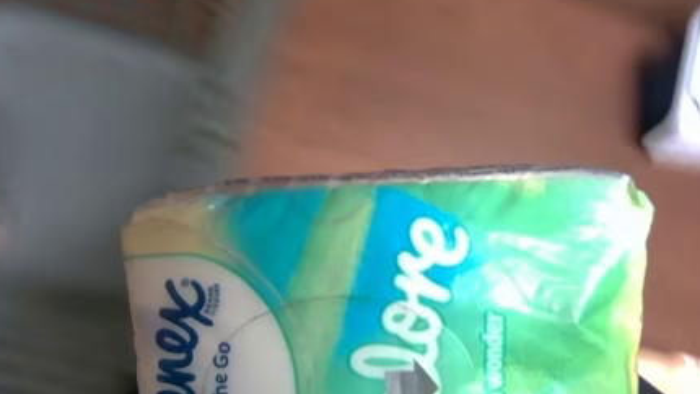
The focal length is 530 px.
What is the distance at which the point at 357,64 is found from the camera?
0.506 meters

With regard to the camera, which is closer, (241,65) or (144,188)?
(144,188)

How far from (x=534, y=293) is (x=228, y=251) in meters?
0.037

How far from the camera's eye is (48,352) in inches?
15.44

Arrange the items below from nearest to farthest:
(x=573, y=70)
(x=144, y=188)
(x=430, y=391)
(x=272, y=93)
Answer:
(x=430, y=391) → (x=144, y=188) → (x=272, y=93) → (x=573, y=70)

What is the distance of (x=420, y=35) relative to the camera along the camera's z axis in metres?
0.523

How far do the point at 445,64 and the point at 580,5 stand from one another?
175 millimetres

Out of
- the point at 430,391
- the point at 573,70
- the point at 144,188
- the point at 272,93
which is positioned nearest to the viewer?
the point at 430,391

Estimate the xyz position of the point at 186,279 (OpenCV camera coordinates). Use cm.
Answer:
(-1.9, 1.0, 6.3)

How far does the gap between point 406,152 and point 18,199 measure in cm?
31.9

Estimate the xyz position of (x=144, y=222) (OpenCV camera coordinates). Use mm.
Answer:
(-25, 3, 65)

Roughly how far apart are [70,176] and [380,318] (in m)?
0.423

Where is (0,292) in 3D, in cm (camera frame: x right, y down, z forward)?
(-25.7, 7.0, 39.7)

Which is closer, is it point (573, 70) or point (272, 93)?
point (272, 93)

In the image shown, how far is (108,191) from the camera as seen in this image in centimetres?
42.2

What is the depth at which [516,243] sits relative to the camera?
63mm

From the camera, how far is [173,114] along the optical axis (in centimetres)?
44.2

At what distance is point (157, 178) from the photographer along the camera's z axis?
429mm

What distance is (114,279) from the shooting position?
0.409m

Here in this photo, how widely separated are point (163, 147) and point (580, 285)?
415mm

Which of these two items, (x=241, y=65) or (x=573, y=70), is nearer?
(x=241, y=65)

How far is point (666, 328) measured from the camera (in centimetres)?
49.6

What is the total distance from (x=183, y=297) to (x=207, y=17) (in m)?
0.480
